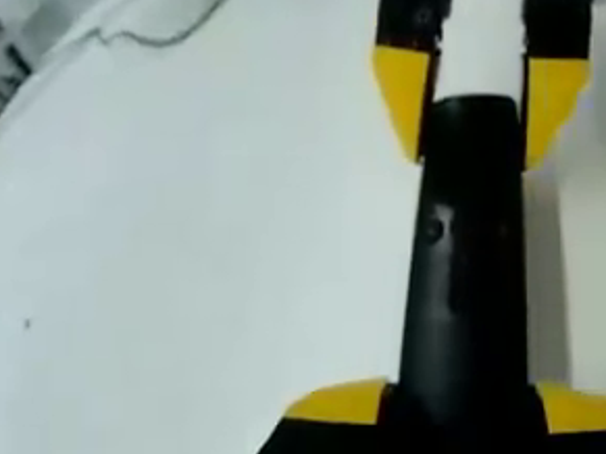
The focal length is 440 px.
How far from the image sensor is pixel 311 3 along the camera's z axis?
37.0 centimetres

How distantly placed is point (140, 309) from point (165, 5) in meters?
0.479

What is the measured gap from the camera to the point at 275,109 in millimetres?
300

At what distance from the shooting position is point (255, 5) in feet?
1.382

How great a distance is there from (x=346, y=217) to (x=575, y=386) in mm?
134

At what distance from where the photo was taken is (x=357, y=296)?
199mm

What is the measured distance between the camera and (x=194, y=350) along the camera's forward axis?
227mm

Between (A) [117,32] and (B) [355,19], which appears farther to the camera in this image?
(A) [117,32]

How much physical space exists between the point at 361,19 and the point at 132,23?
43.8 cm

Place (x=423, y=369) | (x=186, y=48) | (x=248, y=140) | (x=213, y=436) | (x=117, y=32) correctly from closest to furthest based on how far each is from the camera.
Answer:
(x=423, y=369) → (x=213, y=436) → (x=248, y=140) → (x=186, y=48) → (x=117, y=32)

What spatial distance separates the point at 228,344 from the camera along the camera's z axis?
0.717ft

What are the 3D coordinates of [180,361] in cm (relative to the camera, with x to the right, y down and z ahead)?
(-7.0, 7.2, 22.7)

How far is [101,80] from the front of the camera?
51.3 cm

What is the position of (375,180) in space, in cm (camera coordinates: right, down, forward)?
(3.8, -2.4, 22.7)

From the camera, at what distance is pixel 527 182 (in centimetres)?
18.5

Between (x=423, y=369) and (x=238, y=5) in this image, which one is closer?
(x=423, y=369)

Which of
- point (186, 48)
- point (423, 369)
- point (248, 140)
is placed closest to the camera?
point (423, 369)

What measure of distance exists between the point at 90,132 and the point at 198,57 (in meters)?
0.149

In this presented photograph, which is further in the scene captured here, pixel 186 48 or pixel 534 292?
pixel 186 48

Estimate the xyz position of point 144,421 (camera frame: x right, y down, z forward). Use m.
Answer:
(-0.096, 0.106, 0.219)

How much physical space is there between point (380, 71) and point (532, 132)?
0.199ft

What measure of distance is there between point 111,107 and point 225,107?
193 mm

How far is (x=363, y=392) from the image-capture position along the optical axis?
10.2cm
